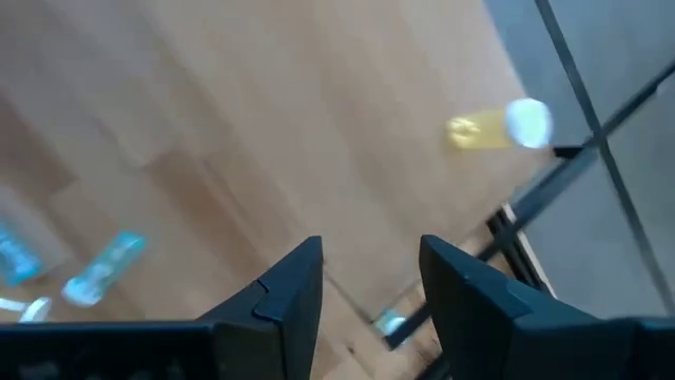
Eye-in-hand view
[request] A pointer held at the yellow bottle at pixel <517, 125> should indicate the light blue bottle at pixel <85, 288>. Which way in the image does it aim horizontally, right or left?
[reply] Left
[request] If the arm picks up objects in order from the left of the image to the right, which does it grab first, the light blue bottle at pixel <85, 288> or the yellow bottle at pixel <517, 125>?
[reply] The light blue bottle
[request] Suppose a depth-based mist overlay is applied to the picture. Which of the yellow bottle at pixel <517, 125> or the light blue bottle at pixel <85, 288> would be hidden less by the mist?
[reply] The yellow bottle
